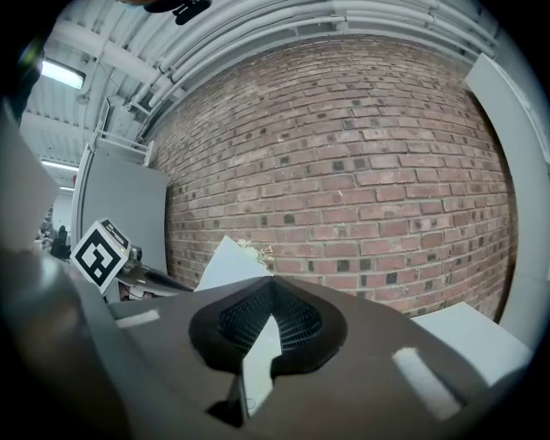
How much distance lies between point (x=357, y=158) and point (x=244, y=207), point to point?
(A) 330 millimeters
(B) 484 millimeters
B
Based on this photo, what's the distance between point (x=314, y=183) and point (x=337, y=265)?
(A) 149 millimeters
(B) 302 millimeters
B
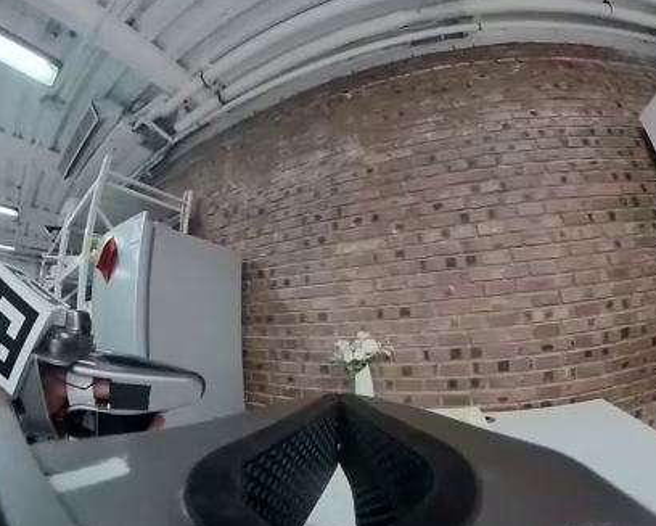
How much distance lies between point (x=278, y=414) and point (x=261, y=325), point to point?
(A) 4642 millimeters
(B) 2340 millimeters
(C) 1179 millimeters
C
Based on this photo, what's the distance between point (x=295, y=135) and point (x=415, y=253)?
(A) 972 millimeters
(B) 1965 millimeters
A
